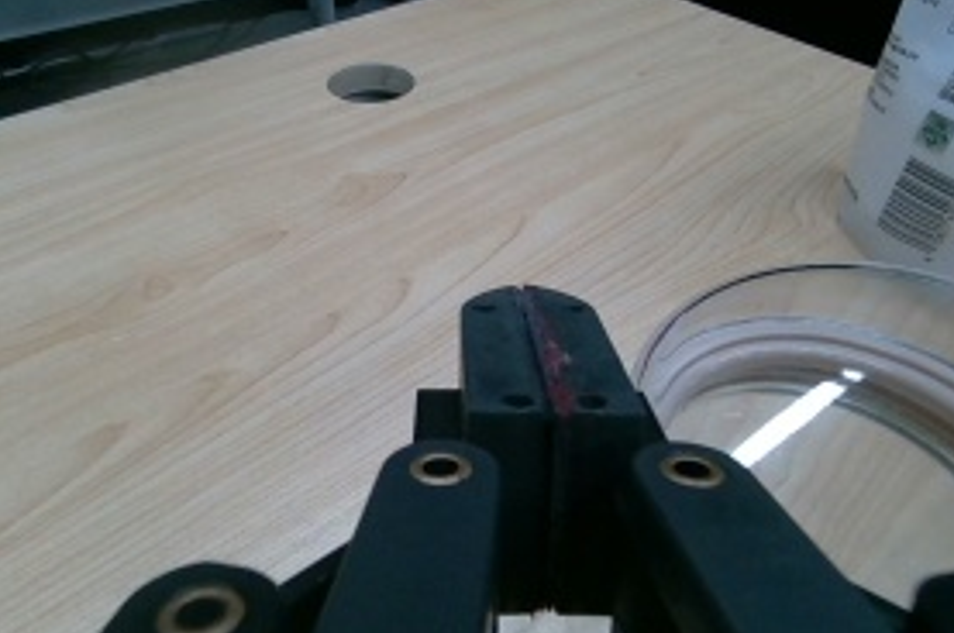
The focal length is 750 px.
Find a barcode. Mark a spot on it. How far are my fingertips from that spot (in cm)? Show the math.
Where the fingertips would meet: at (512, 360), depth ≈ 11.4 cm
Barcode: at (928, 197), depth ≈ 28.3 cm
Ahead = object depth - fingertip depth = 28.3 - 11.4 = 16.9 cm
Right of the fingertips ≈ 17.3 cm
Down from the fingertips ≈ -5.1 cm
Distance = sqrt(ahead^2 + right^2 + down^2) = sqrt(16.9^2 + 17.3^2 + (-5.1)^2) = 24.7 cm
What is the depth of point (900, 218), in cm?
29.5
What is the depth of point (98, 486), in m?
0.23
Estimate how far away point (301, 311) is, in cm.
28.3
